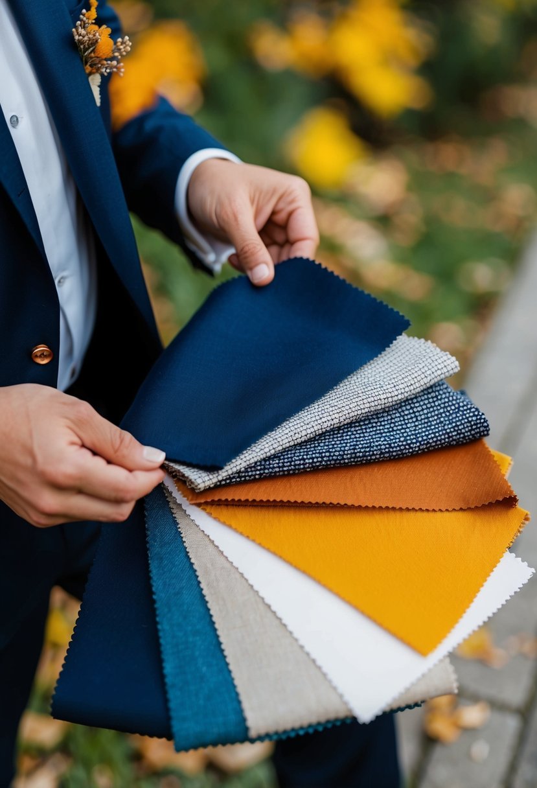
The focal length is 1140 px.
**Do you know how wide the navy blue fabric swatch located at <256, 361> is?**
10.7cm.

**How far do you reckon the beige linen fabric swatch located at <274, 649> is from the orange rust fabric swatch located at <379, 483>?**
14.3cm.

